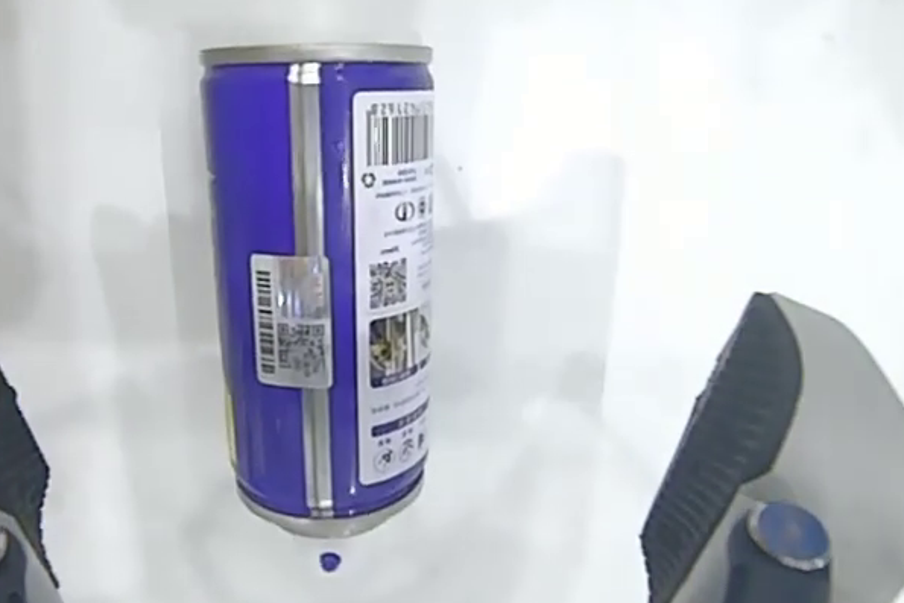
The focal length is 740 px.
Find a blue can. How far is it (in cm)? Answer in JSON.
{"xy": [318, 137], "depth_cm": 12.6}
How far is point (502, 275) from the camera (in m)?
0.178
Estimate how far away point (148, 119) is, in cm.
17.2
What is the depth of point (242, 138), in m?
0.131
